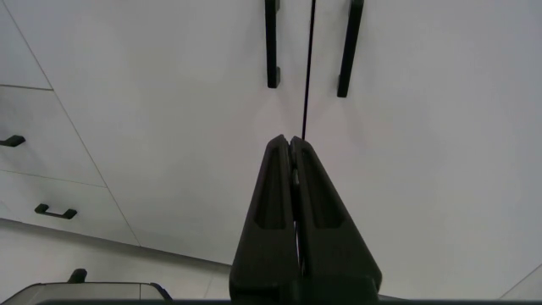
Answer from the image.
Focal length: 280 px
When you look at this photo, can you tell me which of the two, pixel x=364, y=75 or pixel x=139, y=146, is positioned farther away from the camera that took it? pixel x=139, y=146
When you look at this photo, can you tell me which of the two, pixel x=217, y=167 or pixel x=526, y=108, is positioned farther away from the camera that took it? pixel x=217, y=167
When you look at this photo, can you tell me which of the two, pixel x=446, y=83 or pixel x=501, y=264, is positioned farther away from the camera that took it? pixel x=501, y=264
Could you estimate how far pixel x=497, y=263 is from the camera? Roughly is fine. 44 cm
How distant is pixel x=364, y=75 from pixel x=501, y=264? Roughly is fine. 40 cm
